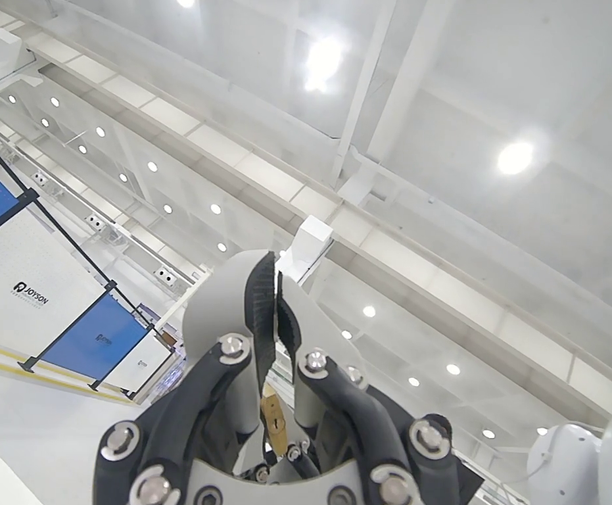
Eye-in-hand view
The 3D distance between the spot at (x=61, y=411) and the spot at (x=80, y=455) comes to 0.66 meters.
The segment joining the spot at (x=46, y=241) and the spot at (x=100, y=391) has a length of 2.93 meters.
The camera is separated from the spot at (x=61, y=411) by 2.51 meters.
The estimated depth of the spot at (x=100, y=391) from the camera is 4.10 meters.
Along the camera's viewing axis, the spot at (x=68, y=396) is 2.97 meters out.
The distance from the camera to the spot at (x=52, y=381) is 2.97 meters.
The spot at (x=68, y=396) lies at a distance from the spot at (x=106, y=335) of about 0.79 meters.
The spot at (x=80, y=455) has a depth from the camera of 2.09 meters.
